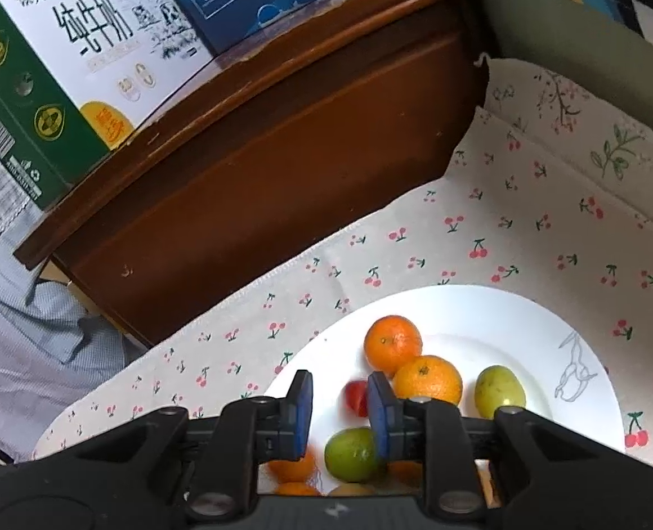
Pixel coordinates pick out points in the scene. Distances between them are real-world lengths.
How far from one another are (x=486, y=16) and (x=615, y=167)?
0.170 meters

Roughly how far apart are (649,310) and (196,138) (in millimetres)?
323

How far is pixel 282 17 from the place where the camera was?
1.444 ft

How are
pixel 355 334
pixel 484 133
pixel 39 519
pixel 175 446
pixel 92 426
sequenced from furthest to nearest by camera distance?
1. pixel 92 426
2. pixel 484 133
3. pixel 355 334
4. pixel 175 446
5. pixel 39 519

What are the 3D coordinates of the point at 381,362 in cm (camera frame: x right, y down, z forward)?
(2.9, 5.1, 21.4)

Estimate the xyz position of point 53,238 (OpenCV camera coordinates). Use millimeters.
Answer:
(-256, -28, 332)

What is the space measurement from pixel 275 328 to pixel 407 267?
10.8 centimetres

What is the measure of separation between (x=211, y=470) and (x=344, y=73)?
0.285 meters

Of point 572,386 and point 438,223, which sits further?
point 438,223

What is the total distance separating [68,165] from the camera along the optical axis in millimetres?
295

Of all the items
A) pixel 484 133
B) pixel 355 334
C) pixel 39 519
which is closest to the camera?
pixel 39 519

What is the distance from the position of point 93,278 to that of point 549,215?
1.339ft

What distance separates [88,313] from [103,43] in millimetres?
422

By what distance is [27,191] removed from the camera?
311 mm

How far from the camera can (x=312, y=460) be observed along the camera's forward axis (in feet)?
0.659

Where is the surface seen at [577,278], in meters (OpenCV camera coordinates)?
(0.142, 0.006, 0.207)

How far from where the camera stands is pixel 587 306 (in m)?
0.194

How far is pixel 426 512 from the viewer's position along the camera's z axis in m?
0.054

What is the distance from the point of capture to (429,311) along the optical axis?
23.5cm

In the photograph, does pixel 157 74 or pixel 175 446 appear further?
pixel 157 74

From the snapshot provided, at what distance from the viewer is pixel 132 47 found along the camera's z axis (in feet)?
1.160

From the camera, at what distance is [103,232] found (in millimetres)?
350

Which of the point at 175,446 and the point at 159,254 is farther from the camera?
the point at 159,254
